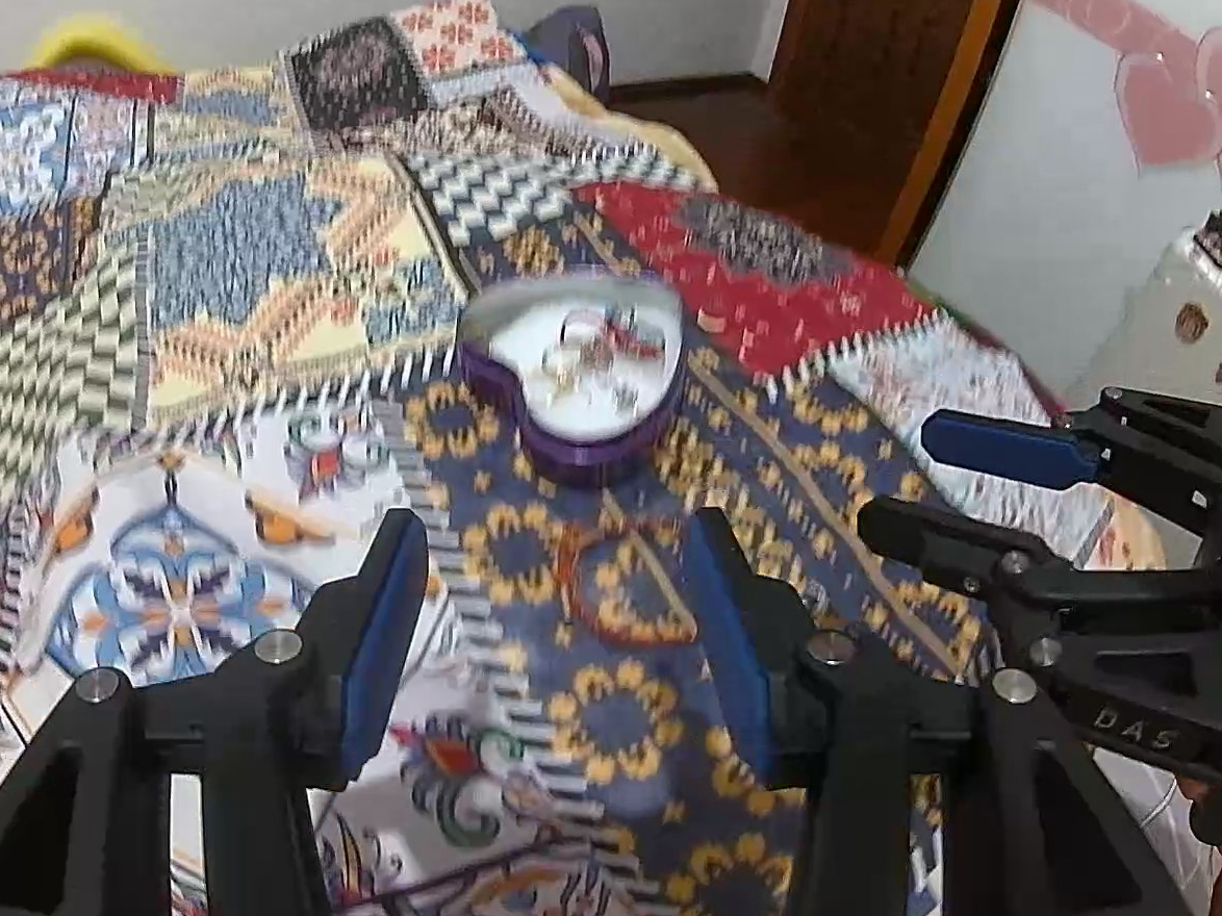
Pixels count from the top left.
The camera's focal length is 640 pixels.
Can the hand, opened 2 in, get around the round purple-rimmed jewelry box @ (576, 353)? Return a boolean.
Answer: false
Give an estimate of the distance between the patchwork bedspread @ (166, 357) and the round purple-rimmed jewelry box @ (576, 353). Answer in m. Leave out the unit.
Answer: 0.206
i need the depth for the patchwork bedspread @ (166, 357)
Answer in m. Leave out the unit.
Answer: 0.280
